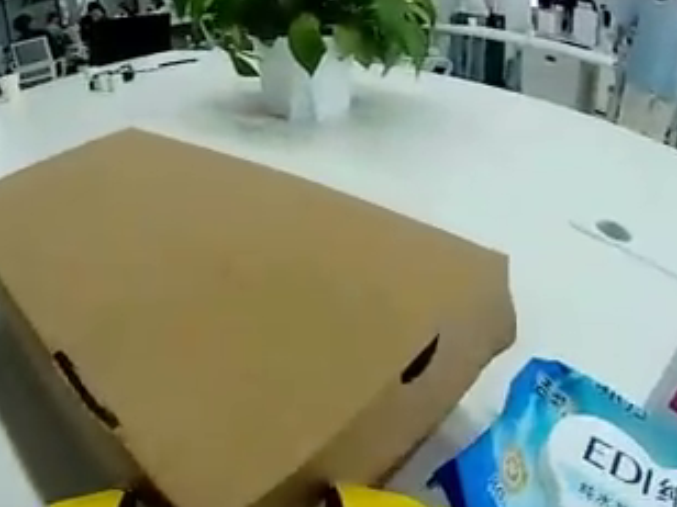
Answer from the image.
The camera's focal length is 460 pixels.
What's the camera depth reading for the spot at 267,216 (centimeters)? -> 19.4
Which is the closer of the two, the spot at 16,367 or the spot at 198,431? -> spot at 198,431
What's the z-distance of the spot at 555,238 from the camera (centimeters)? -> 39.3
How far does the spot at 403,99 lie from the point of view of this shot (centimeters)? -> 79.8
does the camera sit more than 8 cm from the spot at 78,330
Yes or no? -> yes
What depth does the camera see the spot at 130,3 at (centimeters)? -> 532.3
